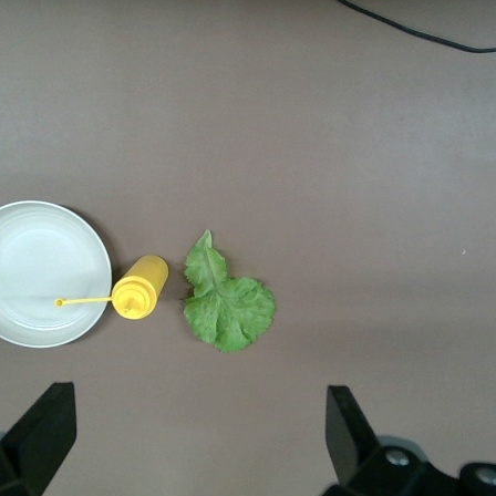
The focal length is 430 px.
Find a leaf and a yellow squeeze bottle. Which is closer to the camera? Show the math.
Leaf: pixel (228, 310), depth ≈ 59.0 cm
Yellow squeeze bottle: pixel (135, 292), depth ≈ 44.3 cm
Comparison: 44.3 < 59.0
Answer: yellow squeeze bottle
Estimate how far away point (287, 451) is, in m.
0.637
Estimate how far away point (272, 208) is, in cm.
58.8
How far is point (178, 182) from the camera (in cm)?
57.9
